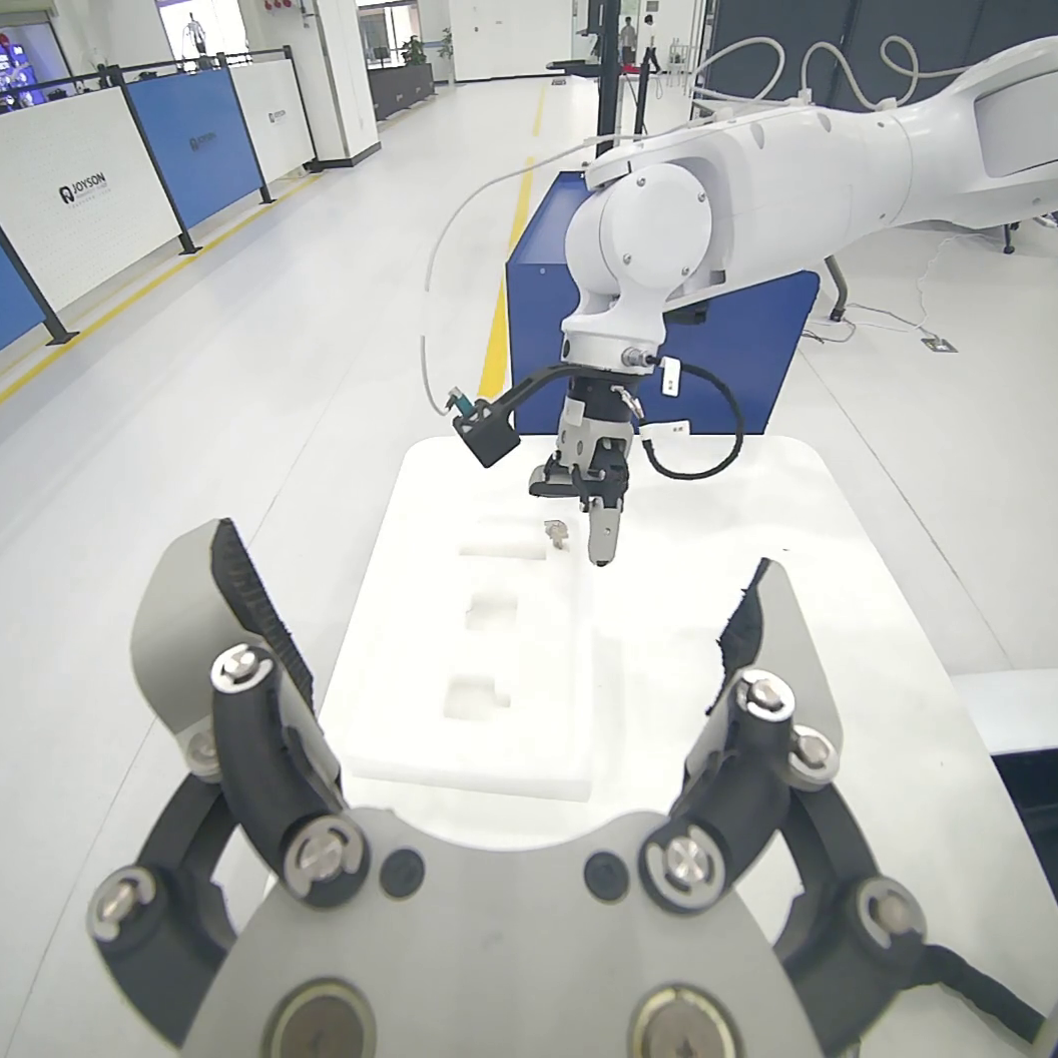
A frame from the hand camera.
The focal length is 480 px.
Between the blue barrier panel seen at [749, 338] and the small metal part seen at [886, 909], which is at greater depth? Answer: blue barrier panel
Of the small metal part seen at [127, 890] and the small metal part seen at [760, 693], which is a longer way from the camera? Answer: small metal part seen at [760, 693]
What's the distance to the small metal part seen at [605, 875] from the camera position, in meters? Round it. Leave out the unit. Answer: 0.06
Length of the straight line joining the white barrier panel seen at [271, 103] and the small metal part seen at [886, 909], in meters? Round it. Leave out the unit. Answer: 6.36
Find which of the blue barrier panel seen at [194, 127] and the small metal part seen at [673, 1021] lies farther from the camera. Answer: blue barrier panel
